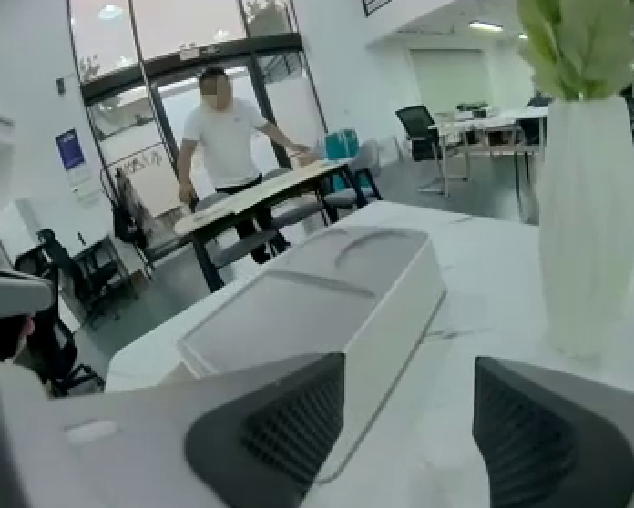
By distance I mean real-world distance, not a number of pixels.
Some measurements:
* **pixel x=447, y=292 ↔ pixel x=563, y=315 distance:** 161 millimeters
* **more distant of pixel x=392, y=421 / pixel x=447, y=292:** pixel x=447, y=292
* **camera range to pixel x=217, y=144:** 1928 millimeters
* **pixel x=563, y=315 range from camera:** 156 millimeters
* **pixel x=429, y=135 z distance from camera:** 2429 millimeters
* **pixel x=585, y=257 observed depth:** 125 millimeters
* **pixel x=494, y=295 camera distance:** 271 millimeters
